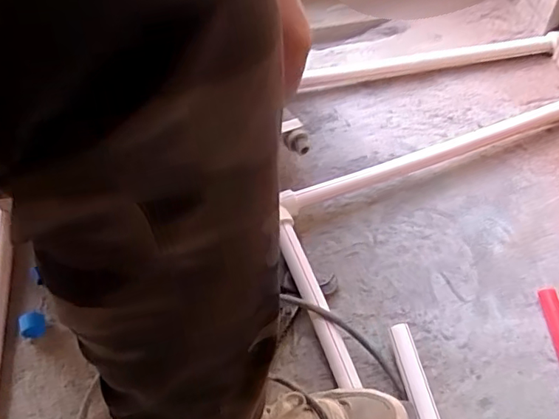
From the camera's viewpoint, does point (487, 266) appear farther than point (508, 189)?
No

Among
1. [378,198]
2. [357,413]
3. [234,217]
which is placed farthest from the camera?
[378,198]

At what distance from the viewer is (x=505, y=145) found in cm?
78.1

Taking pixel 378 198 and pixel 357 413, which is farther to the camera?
pixel 378 198

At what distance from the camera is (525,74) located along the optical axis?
866mm

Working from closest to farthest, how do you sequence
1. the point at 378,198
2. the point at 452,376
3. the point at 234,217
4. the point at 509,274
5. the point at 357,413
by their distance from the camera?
the point at 234,217
the point at 357,413
the point at 452,376
the point at 509,274
the point at 378,198

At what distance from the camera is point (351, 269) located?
668 millimetres

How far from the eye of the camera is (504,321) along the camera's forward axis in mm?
614

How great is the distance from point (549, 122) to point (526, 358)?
393 millimetres

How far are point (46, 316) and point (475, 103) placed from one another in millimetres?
695

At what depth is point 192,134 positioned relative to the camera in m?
0.196

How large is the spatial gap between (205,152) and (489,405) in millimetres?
494

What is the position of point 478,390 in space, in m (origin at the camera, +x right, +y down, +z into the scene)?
(0.221, 0.201, 0.565)

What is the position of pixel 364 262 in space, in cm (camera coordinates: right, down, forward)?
(11.0, 7.0, 67.4)

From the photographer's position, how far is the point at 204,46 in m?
0.182

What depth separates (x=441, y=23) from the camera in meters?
0.987

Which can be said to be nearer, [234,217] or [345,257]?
[234,217]

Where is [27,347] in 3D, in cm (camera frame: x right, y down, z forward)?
(-30.6, 16.9, 62.6)

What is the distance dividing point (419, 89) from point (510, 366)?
1.522 feet

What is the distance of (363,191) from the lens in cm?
70.6

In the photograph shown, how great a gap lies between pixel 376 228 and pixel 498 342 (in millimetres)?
210

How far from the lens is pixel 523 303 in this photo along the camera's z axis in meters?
0.627

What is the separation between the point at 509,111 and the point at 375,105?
0.679 feet
